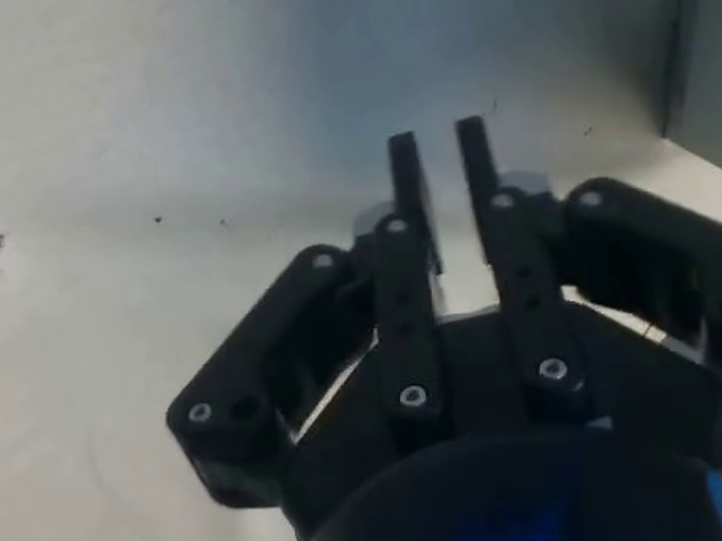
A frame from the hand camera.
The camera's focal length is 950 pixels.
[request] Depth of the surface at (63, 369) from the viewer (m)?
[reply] Somewhere near 0.458 metres.
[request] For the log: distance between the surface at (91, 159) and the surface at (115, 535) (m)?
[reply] Just about 0.231 metres.
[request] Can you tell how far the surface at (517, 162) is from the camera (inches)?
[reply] It's about 21.5 inches away.
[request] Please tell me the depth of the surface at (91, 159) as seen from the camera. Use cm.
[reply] That's 41.3 centimetres.
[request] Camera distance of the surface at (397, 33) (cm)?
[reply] I'd estimate 46.3 centimetres.
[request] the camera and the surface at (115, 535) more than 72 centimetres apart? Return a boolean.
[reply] false
